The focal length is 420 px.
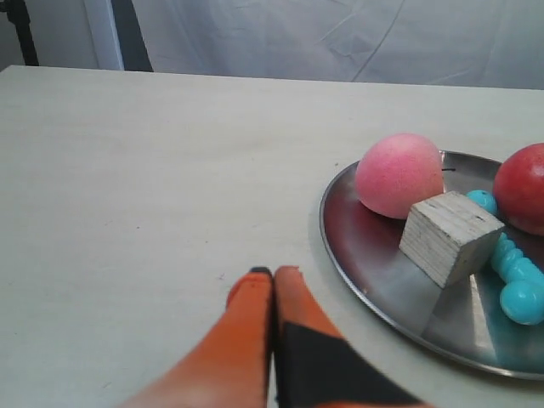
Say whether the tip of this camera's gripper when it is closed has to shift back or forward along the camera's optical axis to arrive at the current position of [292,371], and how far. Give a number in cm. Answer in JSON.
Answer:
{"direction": "back", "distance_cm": 5.0}

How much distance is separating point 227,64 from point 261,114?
0.299 m

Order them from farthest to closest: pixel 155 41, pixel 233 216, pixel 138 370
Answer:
pixel 155 41 > pixel 233 216 > pixel 138 370

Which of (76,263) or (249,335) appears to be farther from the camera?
(76,263)

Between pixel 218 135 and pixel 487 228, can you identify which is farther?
pixel 218 135

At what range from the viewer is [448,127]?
1.880ft

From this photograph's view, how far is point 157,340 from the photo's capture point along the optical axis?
0.298 metres

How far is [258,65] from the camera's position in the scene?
0.824m

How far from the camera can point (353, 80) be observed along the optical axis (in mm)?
836

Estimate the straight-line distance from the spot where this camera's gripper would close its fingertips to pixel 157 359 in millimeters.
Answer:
204

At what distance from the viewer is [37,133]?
519mm

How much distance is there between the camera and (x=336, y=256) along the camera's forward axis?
1.145 ft

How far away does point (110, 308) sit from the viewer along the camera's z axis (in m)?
0.319

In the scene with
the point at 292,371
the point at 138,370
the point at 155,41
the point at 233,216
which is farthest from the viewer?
the point at 155,41

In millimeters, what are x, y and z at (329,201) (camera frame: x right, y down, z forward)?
(57, 15, 406)

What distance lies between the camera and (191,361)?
71 millimetres

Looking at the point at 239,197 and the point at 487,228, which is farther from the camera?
the point at 239,197

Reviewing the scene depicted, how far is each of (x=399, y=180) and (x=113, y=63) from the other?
0.905 metres

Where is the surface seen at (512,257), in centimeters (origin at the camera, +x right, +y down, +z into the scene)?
(19.0, 5.7, 33.3)

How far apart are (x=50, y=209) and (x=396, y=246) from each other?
0.327 m

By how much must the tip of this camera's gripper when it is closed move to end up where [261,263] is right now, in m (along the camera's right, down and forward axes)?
(-0.009, 0.036, 0.240)

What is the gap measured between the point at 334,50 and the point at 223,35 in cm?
21.4

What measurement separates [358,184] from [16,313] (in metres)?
0.301

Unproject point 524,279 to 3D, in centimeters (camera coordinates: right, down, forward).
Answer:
(18.8, 7.0, 31.4)

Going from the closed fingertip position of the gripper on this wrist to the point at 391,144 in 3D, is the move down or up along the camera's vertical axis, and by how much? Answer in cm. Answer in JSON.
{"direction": "up", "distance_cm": 6.8}

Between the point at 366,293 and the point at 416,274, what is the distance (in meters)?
0.057

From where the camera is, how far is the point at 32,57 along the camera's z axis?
0.769m
